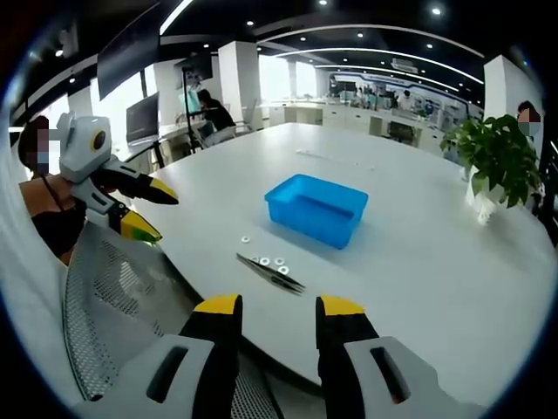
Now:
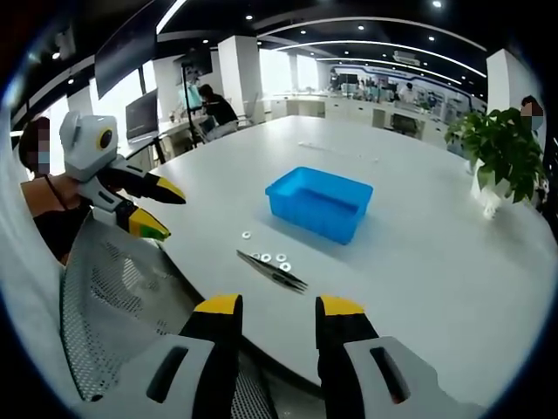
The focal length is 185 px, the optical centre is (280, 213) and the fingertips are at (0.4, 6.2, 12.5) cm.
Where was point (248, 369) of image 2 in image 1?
[247, 369]
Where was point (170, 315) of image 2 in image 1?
[169, 316]
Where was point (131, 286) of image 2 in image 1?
[128, 290]
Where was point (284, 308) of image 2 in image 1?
[283, 309]
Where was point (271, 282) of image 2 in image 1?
[270, 284]
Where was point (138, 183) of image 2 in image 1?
[131, 184]
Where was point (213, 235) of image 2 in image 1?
[212, 238]
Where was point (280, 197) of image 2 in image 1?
[279, 203]
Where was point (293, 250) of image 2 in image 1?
[291, 254]
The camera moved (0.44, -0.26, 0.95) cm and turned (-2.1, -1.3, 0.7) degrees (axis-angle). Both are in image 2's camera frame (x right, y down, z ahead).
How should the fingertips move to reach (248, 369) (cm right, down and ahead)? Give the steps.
Match in image 1: (247, 369)
Lens distortion: too large to triangulate
Depth by eye ≈ 14.7 cm
Right of the camera ≈ -3.6 cm
Down from the camera ≈ 17.1 cm
Offset = (right, down, depth) - fingertips = (-3.6, 17.1, 14.7) - (0.4, 6.2, 12.5) = (-4.0, 10.9, 2.2) cm
Between the fingers? no
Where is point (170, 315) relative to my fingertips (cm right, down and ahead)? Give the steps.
Match in image 1: (169, 316)
Lens distortion: too large to triangulate
Depth by eye ≈ 18.3 cm
Right of the camera ≈ -14.4 cm
Down from the camera ≈ 13.3 cm
Offset = (right, down, depth) - fingertips = (-14.4, 13.3, 18.3) - (0.4, 6.2, 12.5) = (-14.8, 7.1, 5.8) cm
Between the fingers? no
